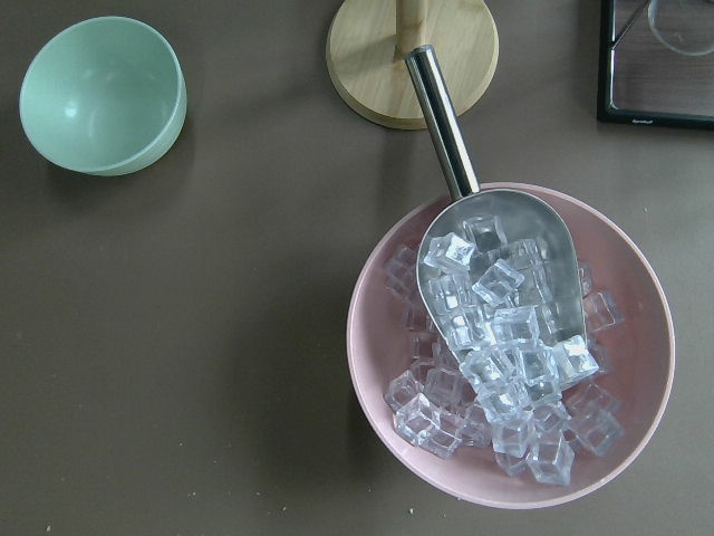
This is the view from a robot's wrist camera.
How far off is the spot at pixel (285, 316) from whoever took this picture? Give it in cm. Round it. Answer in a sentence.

The depth is 43 centimetres.

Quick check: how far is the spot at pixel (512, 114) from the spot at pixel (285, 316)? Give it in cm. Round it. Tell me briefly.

About 26 centimetres, straight-line.

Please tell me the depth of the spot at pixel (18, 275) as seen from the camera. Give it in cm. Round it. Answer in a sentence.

That's 45 centimetres.

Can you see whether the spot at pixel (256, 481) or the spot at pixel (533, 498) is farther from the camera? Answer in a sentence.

That's the spot at pixel (256, 481).

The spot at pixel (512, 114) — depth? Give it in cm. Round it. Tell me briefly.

Maybe 44 centimetres.

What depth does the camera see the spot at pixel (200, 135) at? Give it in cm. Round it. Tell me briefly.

Depth: 46 centimetres.

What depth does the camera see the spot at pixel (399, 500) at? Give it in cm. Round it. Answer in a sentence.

I'd say 39 centimetres.

